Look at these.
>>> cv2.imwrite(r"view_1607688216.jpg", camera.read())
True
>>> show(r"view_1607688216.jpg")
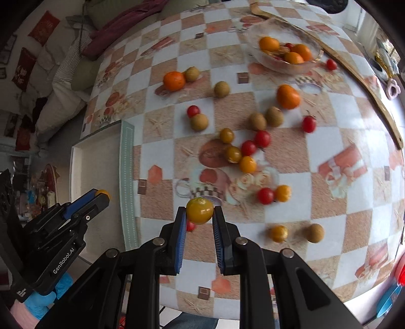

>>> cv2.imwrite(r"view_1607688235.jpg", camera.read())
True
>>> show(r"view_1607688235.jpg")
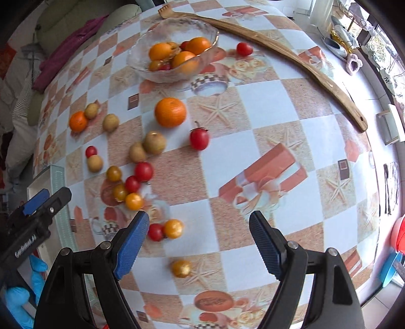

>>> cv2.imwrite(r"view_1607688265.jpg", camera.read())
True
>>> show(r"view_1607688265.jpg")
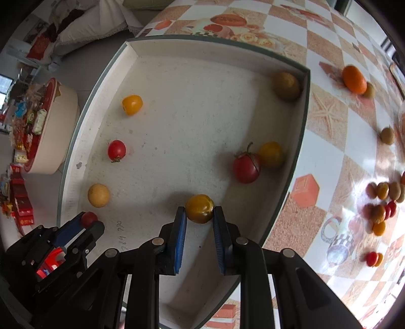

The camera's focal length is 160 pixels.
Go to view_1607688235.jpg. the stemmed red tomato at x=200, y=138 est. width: 21 millimeters
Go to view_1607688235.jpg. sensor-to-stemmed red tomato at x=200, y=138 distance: 157 millimeters
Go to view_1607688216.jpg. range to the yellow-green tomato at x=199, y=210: 112 millimeters
